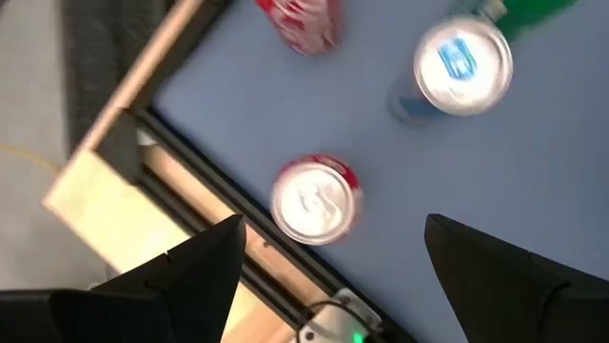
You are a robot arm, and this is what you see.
To approach the red Coca-Cola can @ (312,198) from the side facing the blue can @ (457,70), do I come in from the right or left, in the camera view?
1: right
2: left
1
The gripper is over the red Coca-Cola can @ (312,198) and must go to the blue can @ (457,70). Which way across the image should it move, left or right?
1: right
2: left
1
